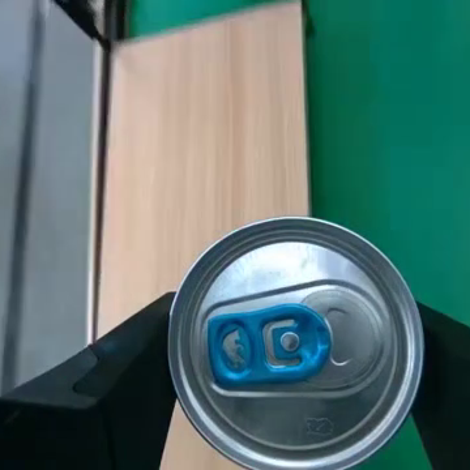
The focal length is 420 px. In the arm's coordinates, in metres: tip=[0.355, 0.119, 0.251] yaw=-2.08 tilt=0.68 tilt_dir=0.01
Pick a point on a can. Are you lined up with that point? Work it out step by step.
Can: at (291, 342)
Going straight down, the gripper lands at: (287, 312)
Gap right in the image ≈ 0.008 m
Gap up in the image ≈ -0.007 m
Image right, in the arm's axes = (cos(yaw), sin(yaw)) = (cos(-2.08), sin(-2.08)) = (-0.487, -0.873)
Image up, in the arm's axes = (-sin(yaw), cos(yaw)) = (0.873, -0.487)
Move = gap right · image right + gap up · image up = 0.008 · (-0.487, -0.873) + (-0.007) · (0.873, -0.487) = (-0.010, -0.004) m
New position = tip + move = (0.355, 0.119) + (-0.010, -0.004) = (0.345, 0.115) m
Distance to move = √((-0.010)² + (-0.004)²) = 0.011 m
Lined up (within 0.02 m)? 0.011 < 0.02, so yes
